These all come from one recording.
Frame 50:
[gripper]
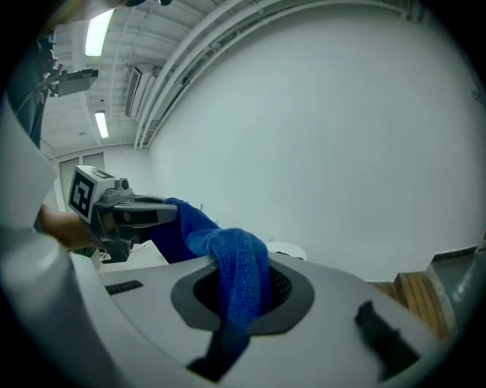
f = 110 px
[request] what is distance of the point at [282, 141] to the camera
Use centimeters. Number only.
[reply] 84.3
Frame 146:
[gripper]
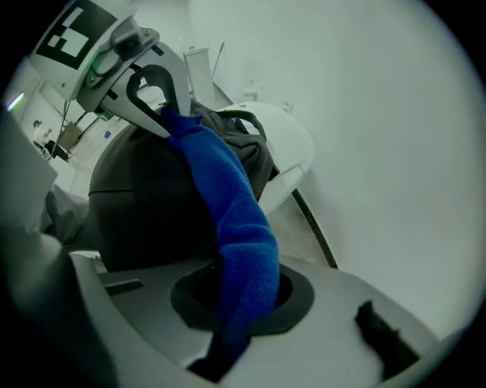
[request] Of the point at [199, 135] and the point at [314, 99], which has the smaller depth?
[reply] point at [199, 135]
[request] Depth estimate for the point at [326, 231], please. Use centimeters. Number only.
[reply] 57.9
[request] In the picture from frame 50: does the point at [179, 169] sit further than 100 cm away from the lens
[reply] yes
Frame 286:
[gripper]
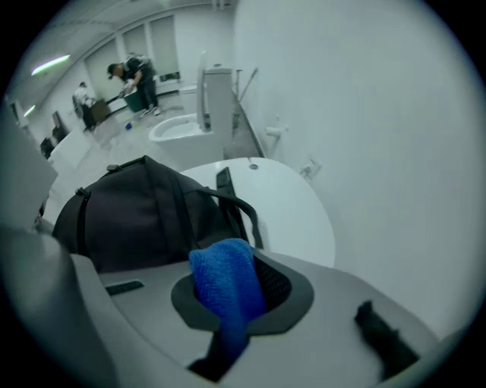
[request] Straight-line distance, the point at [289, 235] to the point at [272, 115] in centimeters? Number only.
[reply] 84.2
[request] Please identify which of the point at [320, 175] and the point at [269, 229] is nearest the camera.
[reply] point at [269, 229]
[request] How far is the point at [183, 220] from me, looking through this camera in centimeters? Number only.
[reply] 14.8
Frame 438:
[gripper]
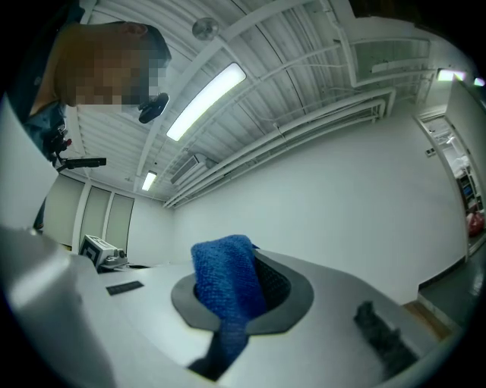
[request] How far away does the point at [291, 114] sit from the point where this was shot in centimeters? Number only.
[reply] 147.0
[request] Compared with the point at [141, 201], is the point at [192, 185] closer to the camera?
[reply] yes
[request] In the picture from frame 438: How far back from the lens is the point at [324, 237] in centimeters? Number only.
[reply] 116.0
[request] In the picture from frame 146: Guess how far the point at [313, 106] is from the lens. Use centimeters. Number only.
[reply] 37.7
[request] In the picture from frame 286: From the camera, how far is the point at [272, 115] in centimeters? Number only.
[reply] 72.6
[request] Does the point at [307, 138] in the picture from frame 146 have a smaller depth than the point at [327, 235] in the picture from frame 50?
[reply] yes
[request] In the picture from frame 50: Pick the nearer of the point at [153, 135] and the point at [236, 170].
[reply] point at [236, 170]
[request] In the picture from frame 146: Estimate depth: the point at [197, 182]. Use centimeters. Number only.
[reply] 10.3
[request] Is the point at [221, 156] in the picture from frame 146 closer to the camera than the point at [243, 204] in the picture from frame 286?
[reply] yes
